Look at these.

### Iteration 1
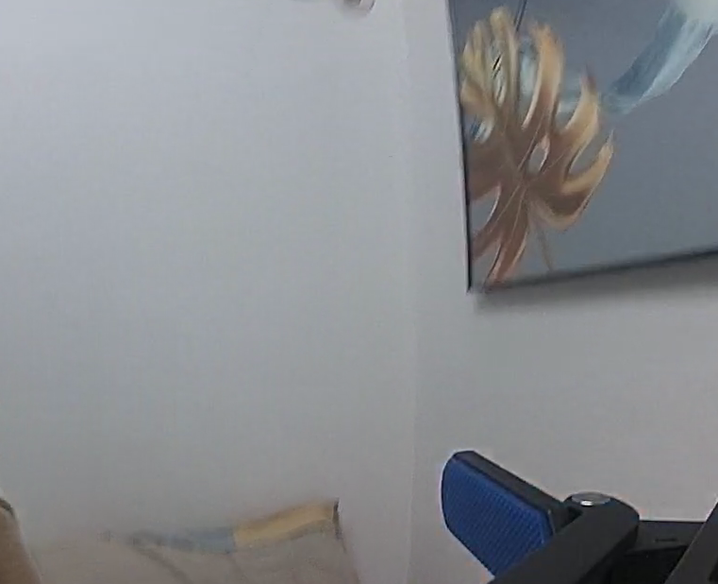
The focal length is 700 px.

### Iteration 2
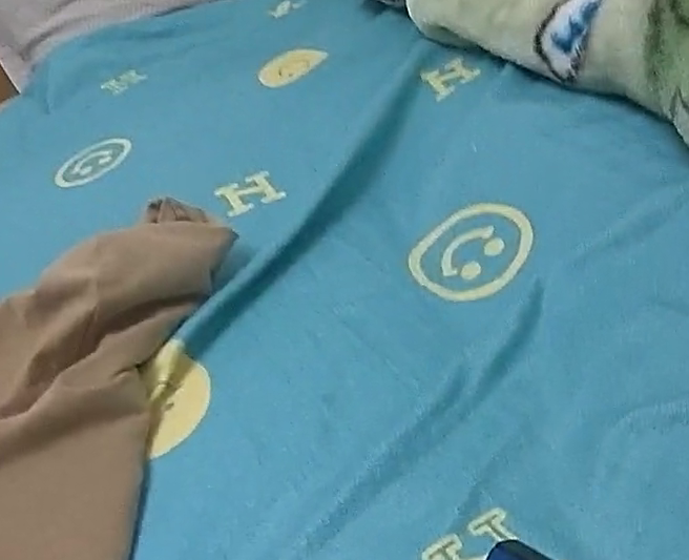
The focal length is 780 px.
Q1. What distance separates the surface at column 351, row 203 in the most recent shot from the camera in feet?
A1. 1.6 ft

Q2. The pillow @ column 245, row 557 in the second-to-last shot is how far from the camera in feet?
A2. 4.3 ft


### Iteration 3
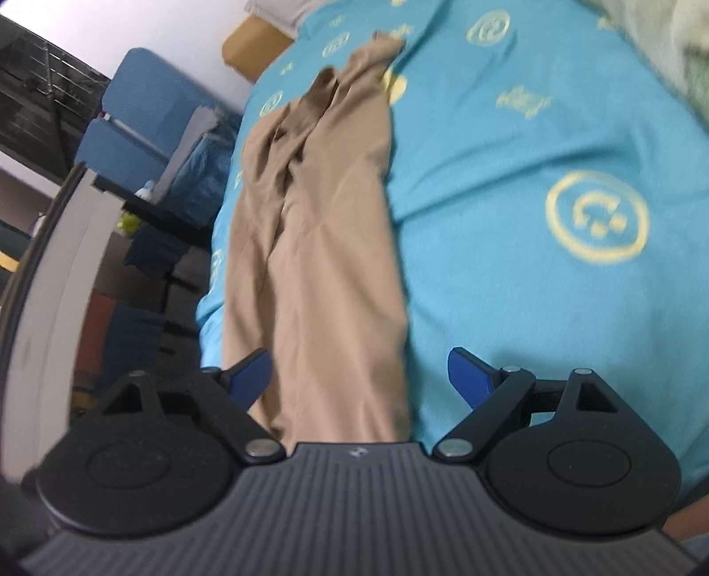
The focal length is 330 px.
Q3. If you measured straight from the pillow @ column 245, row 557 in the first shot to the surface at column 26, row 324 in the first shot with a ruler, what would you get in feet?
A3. 2.2 ft

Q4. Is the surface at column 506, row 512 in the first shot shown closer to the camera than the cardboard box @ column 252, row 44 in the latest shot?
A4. yes

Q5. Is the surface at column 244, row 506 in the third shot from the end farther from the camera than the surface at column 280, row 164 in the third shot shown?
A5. yes

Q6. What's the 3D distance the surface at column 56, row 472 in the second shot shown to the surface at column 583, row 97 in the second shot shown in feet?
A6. 1.3 ft

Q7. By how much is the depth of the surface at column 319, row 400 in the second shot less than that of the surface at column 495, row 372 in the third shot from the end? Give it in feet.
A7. 3.0 ft

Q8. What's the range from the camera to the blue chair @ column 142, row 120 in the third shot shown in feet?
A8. 3.6 ft

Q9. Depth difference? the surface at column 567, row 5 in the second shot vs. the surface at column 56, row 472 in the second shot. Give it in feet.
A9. 0.5 ft

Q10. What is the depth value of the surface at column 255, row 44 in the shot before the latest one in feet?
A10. 2.6 ft

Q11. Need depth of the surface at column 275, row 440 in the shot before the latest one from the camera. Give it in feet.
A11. 1.1 ft

